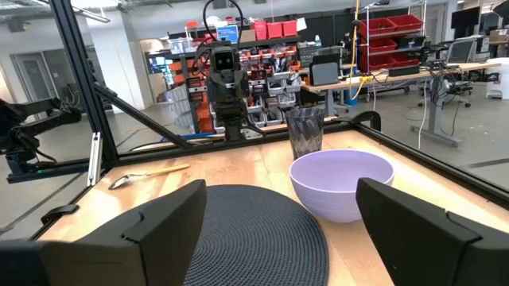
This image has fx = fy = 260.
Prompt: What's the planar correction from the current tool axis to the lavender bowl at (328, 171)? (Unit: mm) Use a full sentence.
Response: In the gripper's own frame, pointing the fingers straight at the lavender bowl at (328, 171) calls for a shift of 114 mm right and 144 mm down.

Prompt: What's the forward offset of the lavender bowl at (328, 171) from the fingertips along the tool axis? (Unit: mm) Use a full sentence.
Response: The approach depth from the fingertips to the lavender bowl is about 306 mm.

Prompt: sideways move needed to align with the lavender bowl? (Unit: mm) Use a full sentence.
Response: The arm's lateral step to align the jaws with the lavender bowl is 114 mm right.

